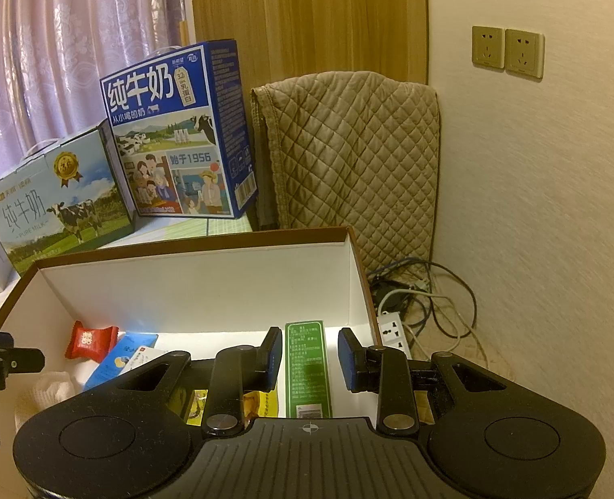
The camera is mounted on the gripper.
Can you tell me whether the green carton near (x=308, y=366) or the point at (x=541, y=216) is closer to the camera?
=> The green carton near (x=308, y=366).
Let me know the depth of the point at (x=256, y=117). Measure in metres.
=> 0.483 metres.
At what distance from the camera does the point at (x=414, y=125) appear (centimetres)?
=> 59.3 centimetres.
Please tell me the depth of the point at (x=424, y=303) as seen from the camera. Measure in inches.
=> 27.7 inches.
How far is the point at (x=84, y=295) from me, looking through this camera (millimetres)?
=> 262 millimetres.
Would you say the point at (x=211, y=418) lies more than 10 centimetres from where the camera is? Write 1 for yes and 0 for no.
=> 0
